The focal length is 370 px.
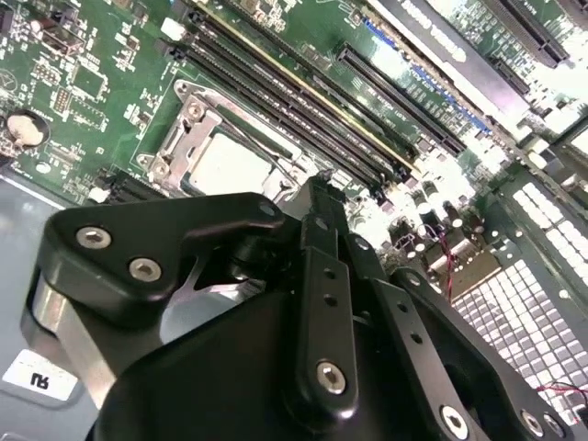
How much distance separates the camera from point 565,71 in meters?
0.187

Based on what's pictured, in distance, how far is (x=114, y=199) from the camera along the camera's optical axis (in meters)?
0.236

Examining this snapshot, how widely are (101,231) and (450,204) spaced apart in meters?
0.215

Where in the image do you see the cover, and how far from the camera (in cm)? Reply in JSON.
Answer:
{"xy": [185, 138], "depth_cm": 21.3}

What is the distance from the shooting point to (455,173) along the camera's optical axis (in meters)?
0.224

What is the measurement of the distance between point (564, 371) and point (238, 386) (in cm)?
17.4

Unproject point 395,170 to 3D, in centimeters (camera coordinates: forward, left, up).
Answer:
(21.0, -5.9, 2.7)

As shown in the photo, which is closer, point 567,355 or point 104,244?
point 104,244

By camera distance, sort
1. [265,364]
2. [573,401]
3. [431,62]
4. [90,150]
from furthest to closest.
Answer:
[90,150]
[573,401]
[431,62]
[265,364]

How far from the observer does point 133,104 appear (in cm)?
20.9

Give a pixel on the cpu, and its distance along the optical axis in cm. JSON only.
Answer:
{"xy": [230, 165], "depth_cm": 22.0}

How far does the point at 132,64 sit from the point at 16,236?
12.4 cm

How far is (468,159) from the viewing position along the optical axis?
218 mm

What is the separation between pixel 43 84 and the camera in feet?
0.674

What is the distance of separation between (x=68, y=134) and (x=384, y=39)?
0.630ft

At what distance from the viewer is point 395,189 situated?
0.697 feet

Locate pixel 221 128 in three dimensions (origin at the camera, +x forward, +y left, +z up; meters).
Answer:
(0.210, 0.041, 0.052)

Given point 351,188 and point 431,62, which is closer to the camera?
point 431,62

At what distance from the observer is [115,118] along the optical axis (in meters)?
0.215
